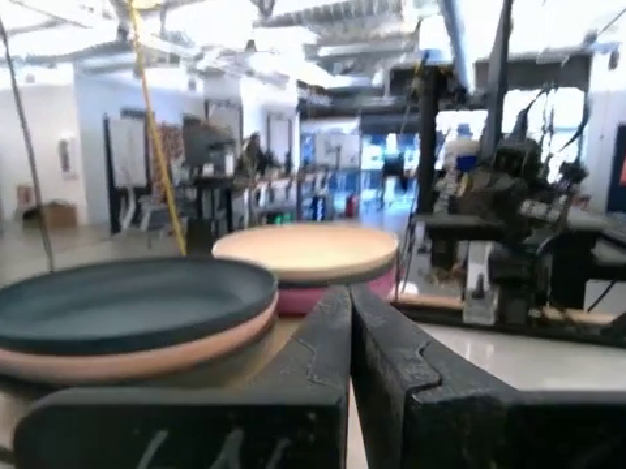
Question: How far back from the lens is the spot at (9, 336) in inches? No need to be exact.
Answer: 8 in.

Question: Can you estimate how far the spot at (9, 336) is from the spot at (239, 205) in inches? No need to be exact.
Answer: 181 in.

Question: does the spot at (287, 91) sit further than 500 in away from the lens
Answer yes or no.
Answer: No.

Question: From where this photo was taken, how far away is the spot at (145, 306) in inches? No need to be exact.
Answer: 13 in.

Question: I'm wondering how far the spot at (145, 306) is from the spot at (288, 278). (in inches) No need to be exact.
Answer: 5 in.

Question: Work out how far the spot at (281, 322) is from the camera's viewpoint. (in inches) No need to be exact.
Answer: 15 in.

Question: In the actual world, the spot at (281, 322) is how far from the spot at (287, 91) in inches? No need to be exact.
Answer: 216 in.

